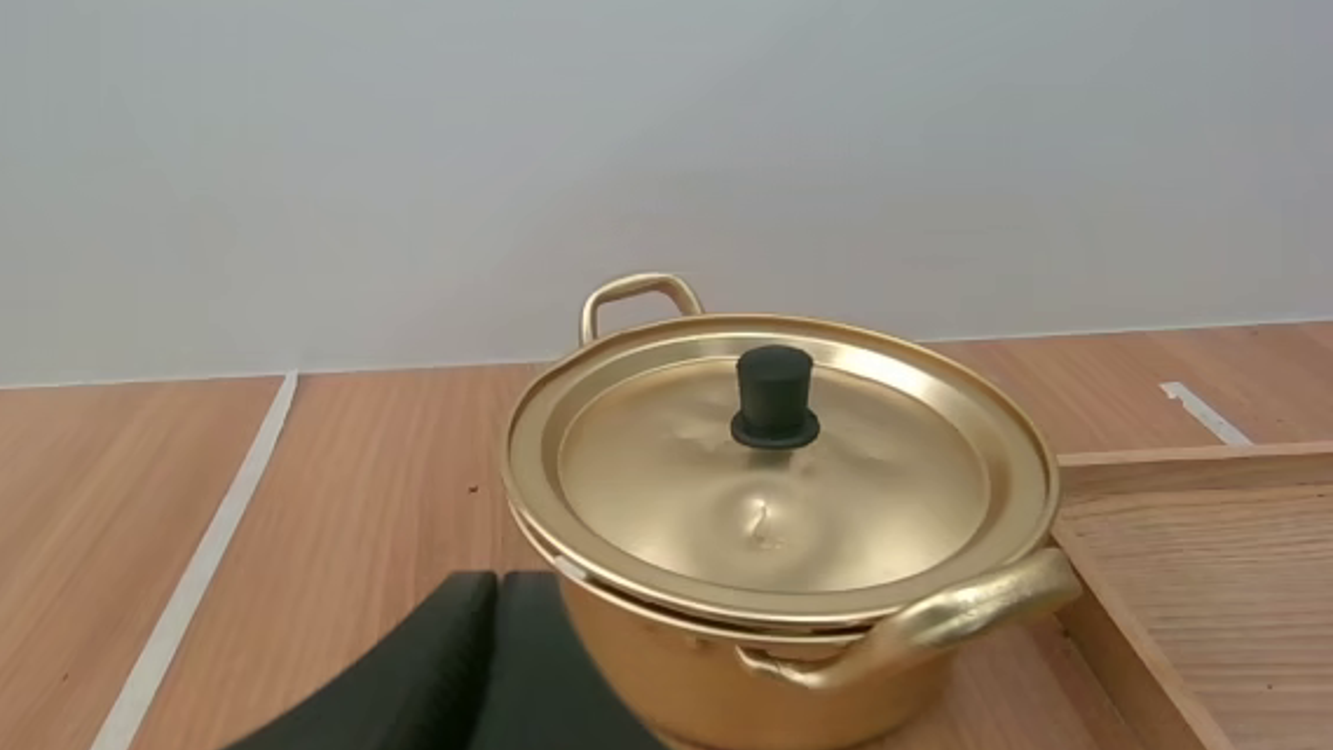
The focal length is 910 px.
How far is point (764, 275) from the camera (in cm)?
48.0
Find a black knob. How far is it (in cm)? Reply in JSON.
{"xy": [771, 397], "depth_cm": 27.3}
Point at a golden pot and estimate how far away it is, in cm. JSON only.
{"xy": [781, 678], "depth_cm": 22.9}
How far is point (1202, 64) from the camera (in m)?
0.43
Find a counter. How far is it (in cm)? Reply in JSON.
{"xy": [45, 554], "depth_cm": 37.1}
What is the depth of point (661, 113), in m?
0.44
